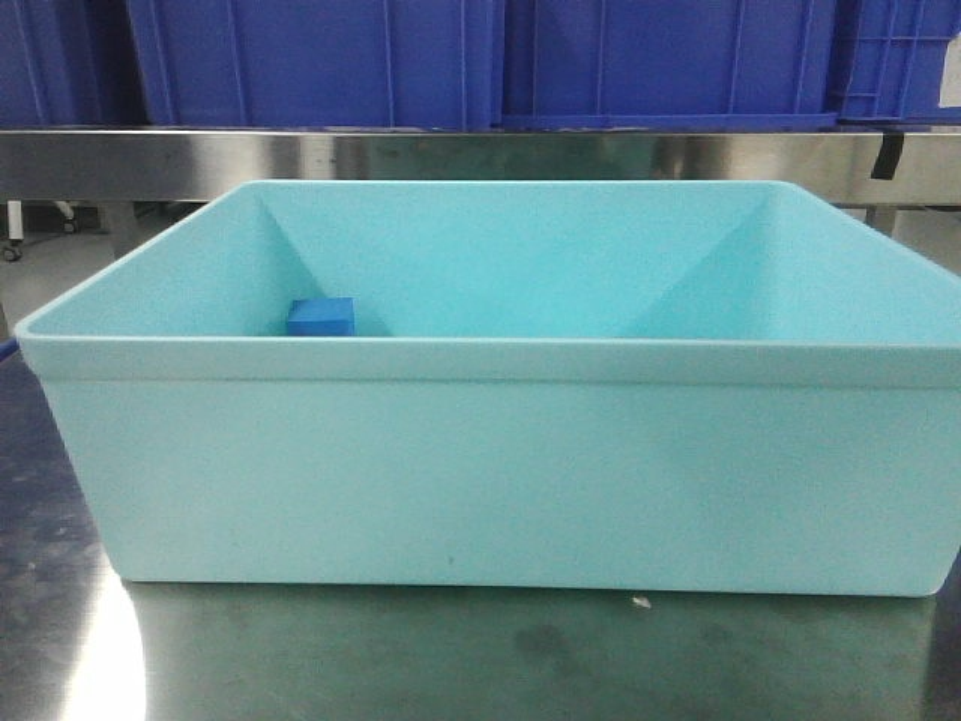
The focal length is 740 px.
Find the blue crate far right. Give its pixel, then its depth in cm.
(892, 60), 76.3 cm
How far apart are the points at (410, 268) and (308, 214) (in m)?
0.069
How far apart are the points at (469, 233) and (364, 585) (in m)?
0.241
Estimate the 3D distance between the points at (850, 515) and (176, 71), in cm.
67.0
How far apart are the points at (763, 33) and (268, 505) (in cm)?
72.2
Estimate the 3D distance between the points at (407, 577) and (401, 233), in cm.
24.1
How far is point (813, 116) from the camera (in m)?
0.764
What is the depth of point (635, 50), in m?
0.760
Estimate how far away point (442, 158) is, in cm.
61.8
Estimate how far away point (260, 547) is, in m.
0.259
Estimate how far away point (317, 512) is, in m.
0.252
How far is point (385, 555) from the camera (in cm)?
25.8
